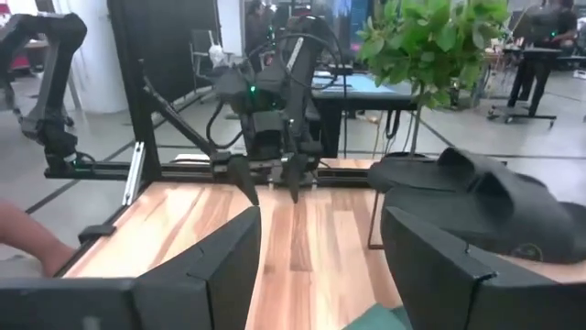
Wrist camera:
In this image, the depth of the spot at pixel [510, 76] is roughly 472.2 cm.
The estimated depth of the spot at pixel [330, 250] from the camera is 54.5 cm.
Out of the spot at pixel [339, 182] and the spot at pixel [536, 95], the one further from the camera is the spot at pixel [536, 95].
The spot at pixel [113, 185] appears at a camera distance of 75.7 cm.
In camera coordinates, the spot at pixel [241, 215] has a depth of 9.6 cm.
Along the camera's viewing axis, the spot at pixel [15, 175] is 240.3 cm out.
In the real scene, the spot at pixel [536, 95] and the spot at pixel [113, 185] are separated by 532.8 cm, point to point.
